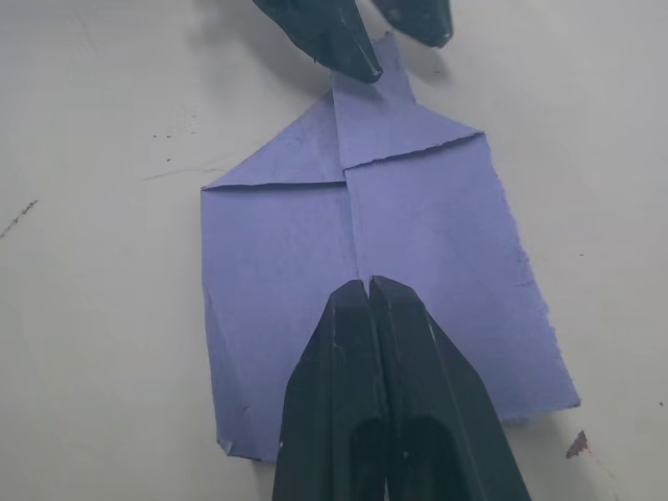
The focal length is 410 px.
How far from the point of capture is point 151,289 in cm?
10.4

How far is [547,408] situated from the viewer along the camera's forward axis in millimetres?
89

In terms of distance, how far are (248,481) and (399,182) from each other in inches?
3.36

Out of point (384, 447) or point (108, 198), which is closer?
point (384, 447)

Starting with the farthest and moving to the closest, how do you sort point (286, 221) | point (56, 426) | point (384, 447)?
point (286, 221), point (56, 426), point (384, 447)

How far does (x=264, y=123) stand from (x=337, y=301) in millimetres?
75

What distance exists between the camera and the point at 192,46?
0.15 meters

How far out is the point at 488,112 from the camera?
141 mm

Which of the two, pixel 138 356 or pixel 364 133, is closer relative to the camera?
pixel 138 356

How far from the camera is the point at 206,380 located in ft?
0.30

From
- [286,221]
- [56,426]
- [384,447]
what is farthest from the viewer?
[286,221]

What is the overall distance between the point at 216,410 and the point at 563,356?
0.08 meters

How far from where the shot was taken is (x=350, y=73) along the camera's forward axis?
0.13m

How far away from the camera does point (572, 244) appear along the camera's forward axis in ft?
0.37

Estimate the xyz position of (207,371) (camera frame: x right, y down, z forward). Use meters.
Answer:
(-0.029, 0.029, 0.094)

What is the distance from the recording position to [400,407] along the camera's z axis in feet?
0.20

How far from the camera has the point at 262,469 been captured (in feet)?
0.28

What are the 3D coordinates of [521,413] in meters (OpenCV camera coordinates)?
(0.041, 0.037, 0.089)

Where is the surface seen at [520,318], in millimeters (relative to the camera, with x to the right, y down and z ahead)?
(45, 17, 97)

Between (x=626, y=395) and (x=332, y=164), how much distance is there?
0.10 meters

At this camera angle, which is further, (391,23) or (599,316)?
(391,23)

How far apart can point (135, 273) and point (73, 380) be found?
0.03 meters

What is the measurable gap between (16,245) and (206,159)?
5.7cm
